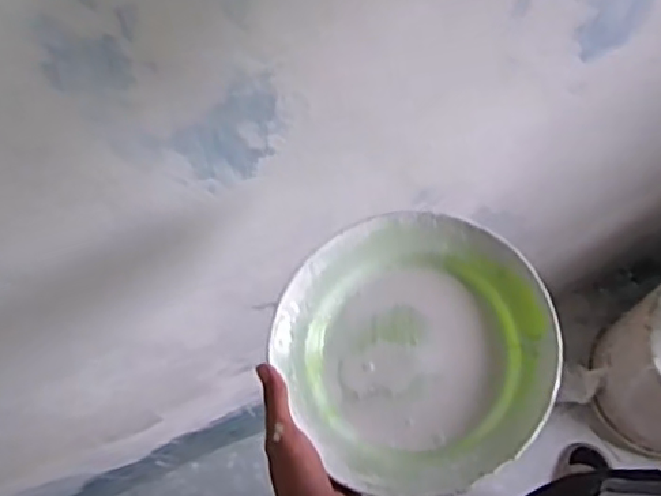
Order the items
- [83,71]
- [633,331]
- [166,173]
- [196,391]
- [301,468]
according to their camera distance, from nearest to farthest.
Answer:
[83,71]
[301,468]
[166,173]
[196,391]
[633,331]

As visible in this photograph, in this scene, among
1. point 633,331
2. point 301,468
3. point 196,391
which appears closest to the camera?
point 301,468

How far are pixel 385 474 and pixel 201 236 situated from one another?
325 mm

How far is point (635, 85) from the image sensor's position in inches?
47.73

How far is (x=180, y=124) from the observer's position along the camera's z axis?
1.900 feet

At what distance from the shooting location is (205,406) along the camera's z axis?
1299mm

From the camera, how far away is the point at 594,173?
50.10 inches

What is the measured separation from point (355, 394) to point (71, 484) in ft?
2.984

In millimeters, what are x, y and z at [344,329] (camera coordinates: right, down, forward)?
(12, 66, 645)

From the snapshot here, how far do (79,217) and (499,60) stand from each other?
0.368 metres

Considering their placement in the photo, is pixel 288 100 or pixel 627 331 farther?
pixel 627 331

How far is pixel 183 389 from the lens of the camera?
1.157 m

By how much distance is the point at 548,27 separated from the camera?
26.02 inches

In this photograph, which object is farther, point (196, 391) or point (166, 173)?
point (196, 391)

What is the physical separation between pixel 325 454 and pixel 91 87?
0.301 m

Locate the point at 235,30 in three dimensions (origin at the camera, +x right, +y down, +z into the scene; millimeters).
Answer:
(-58, -135, 519)

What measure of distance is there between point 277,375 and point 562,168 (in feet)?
2.576

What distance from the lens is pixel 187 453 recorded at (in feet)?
5.261

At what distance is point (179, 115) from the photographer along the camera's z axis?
22.34 inches

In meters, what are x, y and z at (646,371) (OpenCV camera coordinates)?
(0.535, 0.208, 1.311)

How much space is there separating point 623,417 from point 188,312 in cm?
95.2

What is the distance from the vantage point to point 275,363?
61.1 centimetres
